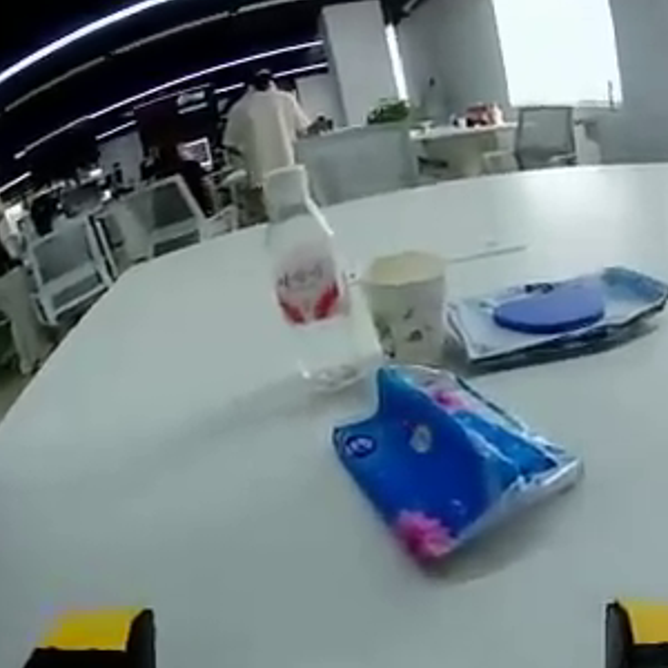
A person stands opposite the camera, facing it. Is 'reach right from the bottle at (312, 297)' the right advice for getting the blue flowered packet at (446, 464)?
no

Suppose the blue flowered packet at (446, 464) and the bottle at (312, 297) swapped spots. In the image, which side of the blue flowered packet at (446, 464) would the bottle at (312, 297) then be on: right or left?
right

